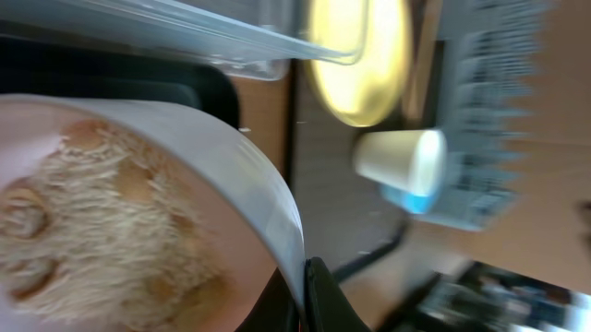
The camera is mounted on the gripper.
The white cup at (399, 157) has a width of 2.6 inches.
The camera sees the white cup at (399, 157) at a depth of 13.0 inches.
The object referred to as the white cup at (399, 157) is roughly 4.7 inches long.
